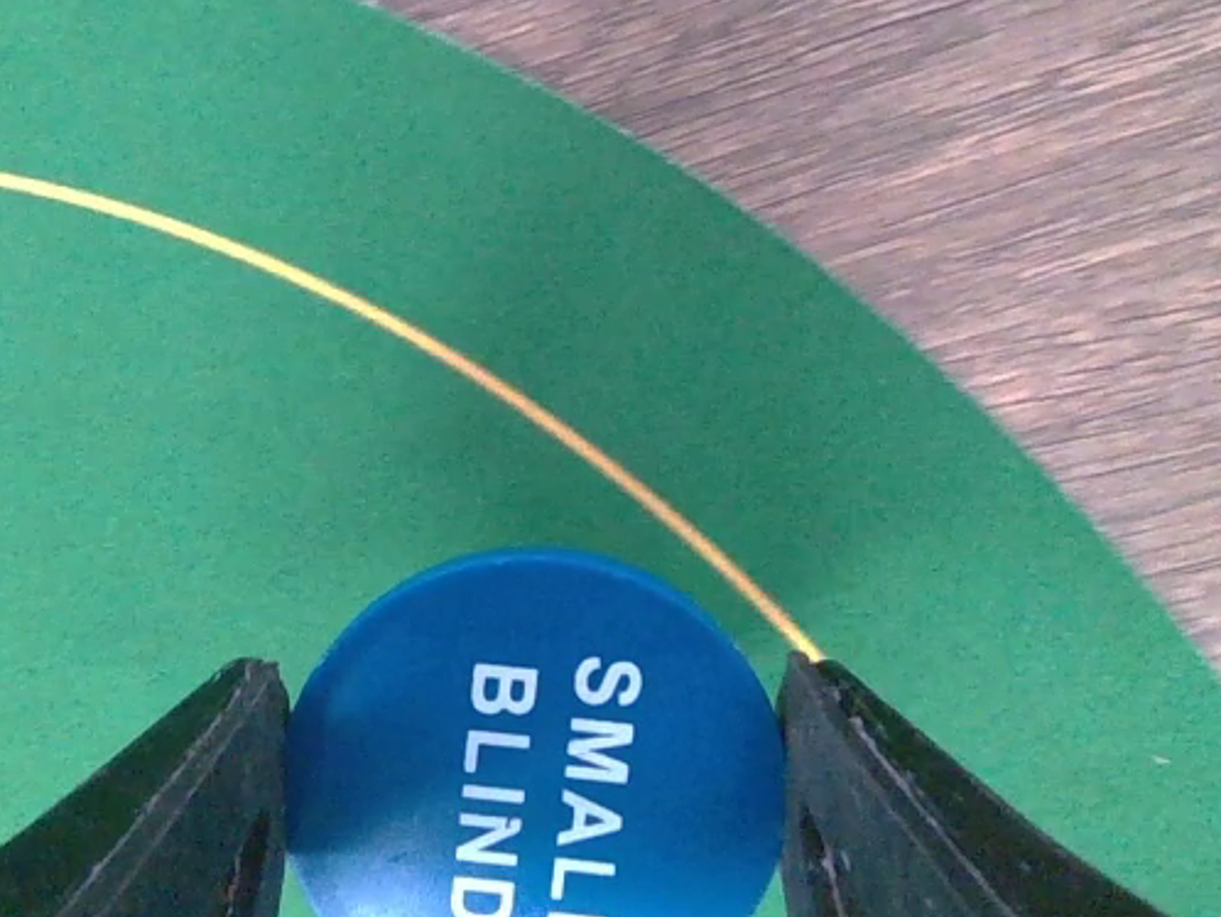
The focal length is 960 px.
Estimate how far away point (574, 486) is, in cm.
12.3
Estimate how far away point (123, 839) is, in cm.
6.2
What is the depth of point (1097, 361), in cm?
11.7
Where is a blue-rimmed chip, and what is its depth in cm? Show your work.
Position in the image: (538, 761)
Edges: (290, 756), (783, 756)
Apparent size = 783 - 290 = 493 px
Actual size: about 4.7 cm
Distance = focal length * actual size / apparent size = 960 * 4.7 / 493 = 9.2 cm
